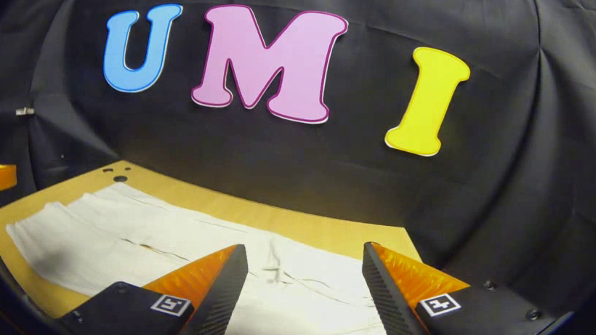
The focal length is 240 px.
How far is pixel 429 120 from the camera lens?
540 mm

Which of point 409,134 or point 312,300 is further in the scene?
point 409,134

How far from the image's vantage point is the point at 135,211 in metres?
0.529

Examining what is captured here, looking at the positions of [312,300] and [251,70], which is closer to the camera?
[312,300]

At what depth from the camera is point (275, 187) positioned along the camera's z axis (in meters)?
0.706

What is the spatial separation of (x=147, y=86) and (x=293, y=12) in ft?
1.567

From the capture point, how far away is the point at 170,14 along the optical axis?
0.442 meters

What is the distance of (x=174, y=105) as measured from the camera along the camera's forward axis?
1.930 feet

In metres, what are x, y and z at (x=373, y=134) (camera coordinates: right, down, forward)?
(0.201, -0.096, 0.587)

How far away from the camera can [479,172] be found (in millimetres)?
593

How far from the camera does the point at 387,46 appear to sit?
464 mm

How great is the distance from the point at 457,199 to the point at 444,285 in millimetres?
750

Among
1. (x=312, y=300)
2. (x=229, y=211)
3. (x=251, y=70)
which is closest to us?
(x=312, y=300)

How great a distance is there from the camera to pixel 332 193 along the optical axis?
694 millimetres

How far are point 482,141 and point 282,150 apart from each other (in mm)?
609

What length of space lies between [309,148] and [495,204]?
742 millimetres

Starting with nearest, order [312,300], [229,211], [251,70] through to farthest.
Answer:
[312,300], [251,70], [229,211]

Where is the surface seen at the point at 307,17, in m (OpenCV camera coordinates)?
(0.019, -0.400, 0.444)

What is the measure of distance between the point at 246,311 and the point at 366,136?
1.769 ft

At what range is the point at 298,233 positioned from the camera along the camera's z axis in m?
0.641

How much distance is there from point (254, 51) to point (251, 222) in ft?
1.723

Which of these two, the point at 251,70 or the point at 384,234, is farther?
the point at 384,234

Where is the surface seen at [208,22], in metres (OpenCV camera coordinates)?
(-0.241, -0.422, 0.460)
